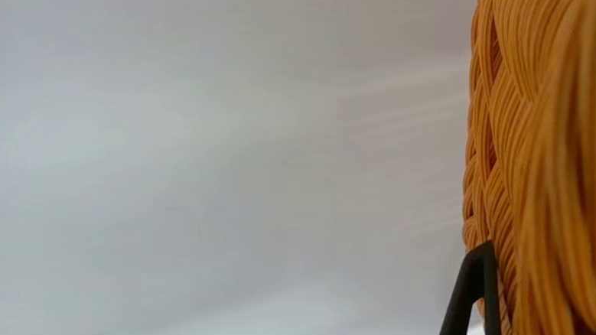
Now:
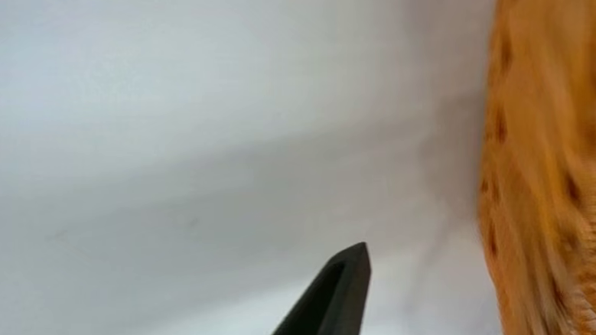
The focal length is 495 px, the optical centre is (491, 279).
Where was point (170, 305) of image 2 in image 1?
[157, 289]
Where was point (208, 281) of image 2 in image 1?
[189, 266]
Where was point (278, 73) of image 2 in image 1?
[238, 75]
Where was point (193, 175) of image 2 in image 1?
[169, 168]
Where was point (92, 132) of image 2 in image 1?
[80, 130]
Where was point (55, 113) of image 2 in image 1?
[48, 114]
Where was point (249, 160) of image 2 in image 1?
[218, 154]
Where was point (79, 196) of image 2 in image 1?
[72, 188]
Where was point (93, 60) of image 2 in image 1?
[78, 68]
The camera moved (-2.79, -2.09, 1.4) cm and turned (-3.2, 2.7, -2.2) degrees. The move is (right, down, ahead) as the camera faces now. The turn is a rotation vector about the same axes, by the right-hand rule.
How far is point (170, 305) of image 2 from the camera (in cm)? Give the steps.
In image 1: (157, 289)
Lens distortion: small
Corrected for the turn = (157, 289) rotated by (3.2, -2.7, 2.2) degrees = (122, 247)
Disparity in y = 247 − 305 = -58 px
Pixels from centre = 247 − 279 = -32 px
Depth = (focal length × move down − pixels from centre × move ahead) ÷ disparity = (495 × (-2.09) − (-32) × 1.4) ÷ (-58) = (-1034.55 − (-44.8)) ÷ (-58) = -989.75 ÷ (-58) = 17.1 cm
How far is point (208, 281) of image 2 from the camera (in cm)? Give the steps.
In image 1: (189, 266)
Lens distortion: small
Corrected for the turn = (189, 266) rotated by (3.2, -2.7, 2.2) degrees = (156, 225)
Disparity in y = 225 − 281 = -56 px
Pixels from centre = 225 − 279 = -54 px
Depth = (focal length × move down − pixels from centre × move ahead) ÷ disparity = (495 × (-2.09) − (-54) × 1.4) ÷ (-56) = (-1034.55 − (-75.6)) ÷ (-56) = -958.95 ÷ (-56) = 17.1 cm
